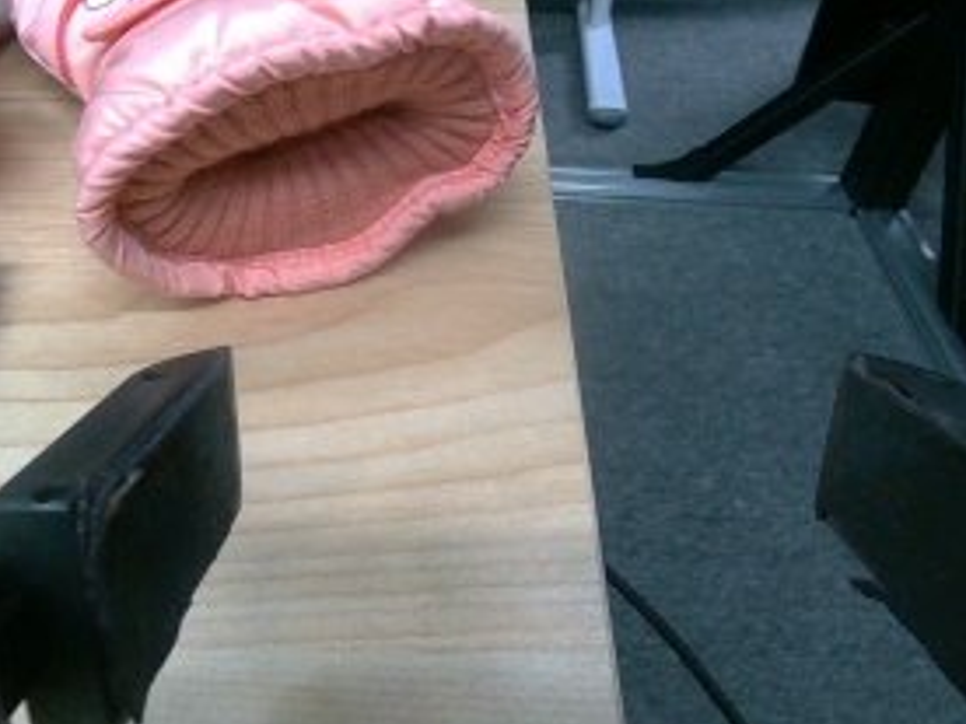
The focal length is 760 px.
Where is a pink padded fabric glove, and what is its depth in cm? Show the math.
Position in the image: (309, 89)
Opposite edges: (85, 118), (533, 118)
Size in the image = 533 - 85 = 448 px
Actual size ~ 9.2 cm
Depth = focal length * actual size / size in the image = 760 * 9.2 / 448 = 15.6 cm
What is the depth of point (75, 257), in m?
0.18
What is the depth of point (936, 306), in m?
1.08
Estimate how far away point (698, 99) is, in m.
1.47
